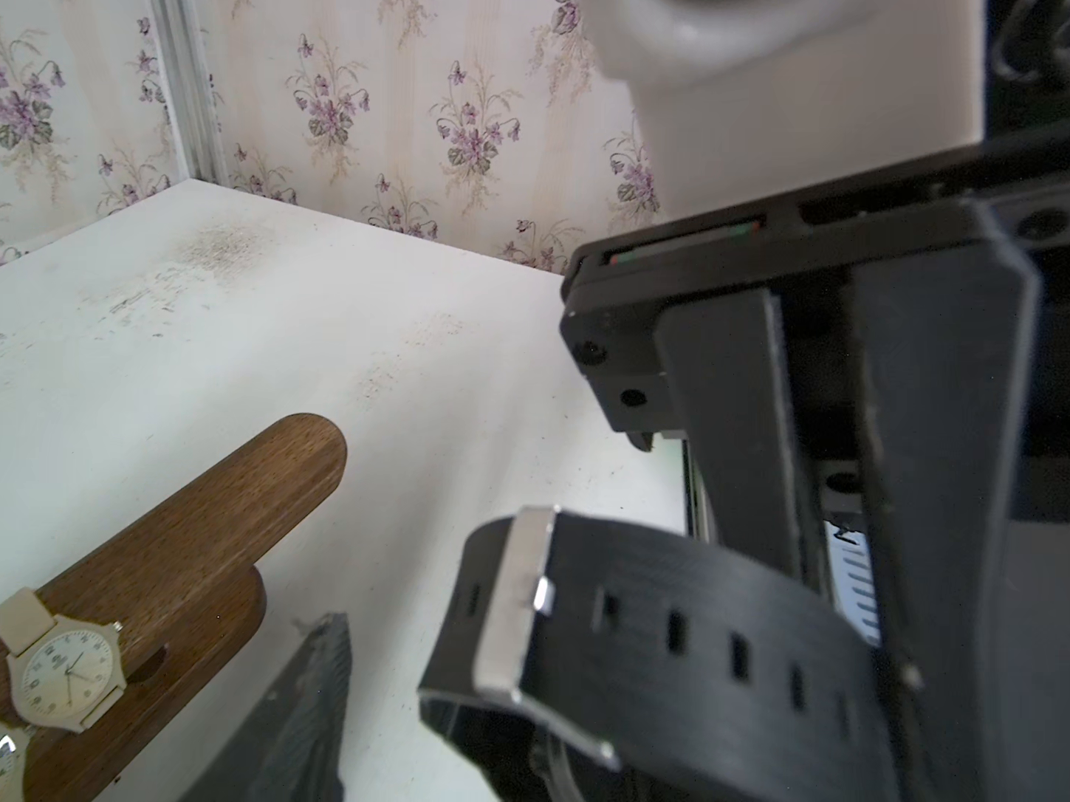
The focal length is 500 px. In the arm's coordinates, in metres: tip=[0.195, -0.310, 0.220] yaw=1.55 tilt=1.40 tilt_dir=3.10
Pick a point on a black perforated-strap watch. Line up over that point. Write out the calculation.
Black perforated-strap watch: pixel (623, 636)
Spot straight below the gripper: (480, 633)
Error right in the image ≈ 0.013 m
Error up in the image ≈ -0.019 m
Image right, in the arm's axes = (cos(yaw), sin(yaw)) = (cos(1.55), sin(1.55)) = (0.021, 1.000)
Image up, in the arm's axes = (-sin(yaw), cos(yaw)) = (-1.000, 0.021)
Move = error right · image right + error up · image up = 0.013 · (0.021, 1.000) + (-0.019) · (-1.000, 0.021) = (0.019, 0.013) m
Goal = tip + move = (0.195, -0.310) + (0.019, 0.013) = (0.214, -0.297) m
Length of the move = √(0.019² + 0.013²) = 0.023 m
Lined up to begin with (within 0.02 m)? 0.023 ≥ 0.02, so no
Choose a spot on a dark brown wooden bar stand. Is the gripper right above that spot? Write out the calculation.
Dark brown wooden bar stand: pixel (208, 529)
Spot straight below the gripper: (480, 633)
Error right in the image ≈ -0.122 m
Error up in the image ≈ 0.101 m
Image right, in the arm's axes = (cos(yaw), sin(yaw)) = (cos(1.55), sin(1.55)) = (0.021, 1.000)
Image up, in the arm's axes = (-sin(yaw), cos(yaw)) = (-1.000, 0.021)
Move = error right · image right + error up · image up = -0.122 · (0.021, 1.000) + 0.101 · (-1.000, 0.021) = (-0.104, -0.120) m
Goal = tip + move = (0.195, -0.310) + (-0.104, -0.120) = (0.091, -0.430) m
Length of the move = √((-0.104)² + (-0.120)²) = 0.159 m
Lined up (within 0.02 m)? 0.159 ≥ 0.02, so no
